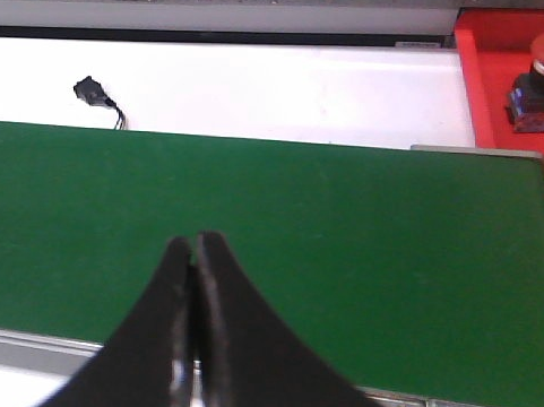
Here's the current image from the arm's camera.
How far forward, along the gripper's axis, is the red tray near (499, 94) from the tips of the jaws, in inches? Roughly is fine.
~13in
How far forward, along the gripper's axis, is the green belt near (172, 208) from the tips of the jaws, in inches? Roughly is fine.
~8in
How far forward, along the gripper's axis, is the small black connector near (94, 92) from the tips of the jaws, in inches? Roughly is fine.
~15in
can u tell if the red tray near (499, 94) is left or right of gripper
right
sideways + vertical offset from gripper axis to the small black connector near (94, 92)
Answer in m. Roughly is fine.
left by 0.09m, down by 0.08m
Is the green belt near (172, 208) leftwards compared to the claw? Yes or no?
yes
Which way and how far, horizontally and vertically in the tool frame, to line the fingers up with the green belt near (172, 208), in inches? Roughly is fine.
left by 1in, down by 4in
